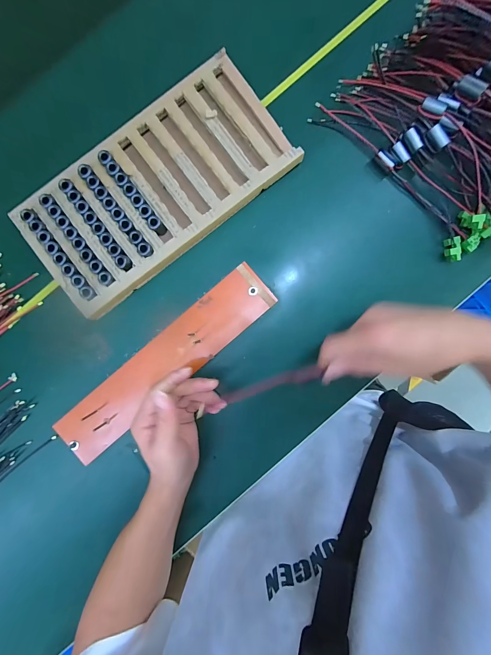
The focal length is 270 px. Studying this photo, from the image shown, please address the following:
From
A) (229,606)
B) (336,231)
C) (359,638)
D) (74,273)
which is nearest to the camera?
(359,638)

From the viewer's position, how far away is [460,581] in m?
0.16

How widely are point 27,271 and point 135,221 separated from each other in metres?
0.18

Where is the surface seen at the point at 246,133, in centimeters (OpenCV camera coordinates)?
(0.1, -25.6, 35.7)

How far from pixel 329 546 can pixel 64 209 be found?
472 mm

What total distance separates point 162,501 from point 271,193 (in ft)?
1.39

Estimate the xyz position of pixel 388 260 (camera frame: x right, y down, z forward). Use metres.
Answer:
(0.211, -0.099, 0.398)

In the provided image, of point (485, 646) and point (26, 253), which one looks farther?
point (26, 253)

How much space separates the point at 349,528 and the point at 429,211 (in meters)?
0.40

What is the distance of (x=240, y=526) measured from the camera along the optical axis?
318 mm

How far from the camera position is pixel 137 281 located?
1.195 ft

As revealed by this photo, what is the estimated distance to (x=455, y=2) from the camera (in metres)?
0.31

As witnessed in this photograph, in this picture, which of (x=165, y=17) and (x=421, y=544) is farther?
(x=165, y=17)

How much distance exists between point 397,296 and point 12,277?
559mm

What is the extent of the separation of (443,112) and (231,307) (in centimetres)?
36.0

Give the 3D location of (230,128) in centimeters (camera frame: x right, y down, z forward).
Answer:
(-2.1, -27.1, 36.8)

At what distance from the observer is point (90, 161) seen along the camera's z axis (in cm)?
35.5

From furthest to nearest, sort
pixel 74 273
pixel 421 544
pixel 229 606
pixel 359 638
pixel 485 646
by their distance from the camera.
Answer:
1. pixel 74 273
2. pixel 229 606
3. pixel 421 544
4. pixel 359 638
5. pixel 485 646

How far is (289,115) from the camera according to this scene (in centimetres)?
37.7

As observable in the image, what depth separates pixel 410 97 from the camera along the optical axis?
1.125 feet

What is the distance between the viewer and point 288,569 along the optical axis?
22.8 cm

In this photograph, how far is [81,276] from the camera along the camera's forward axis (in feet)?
1.15

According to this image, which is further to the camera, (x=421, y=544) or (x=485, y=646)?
(x=421, y=544)
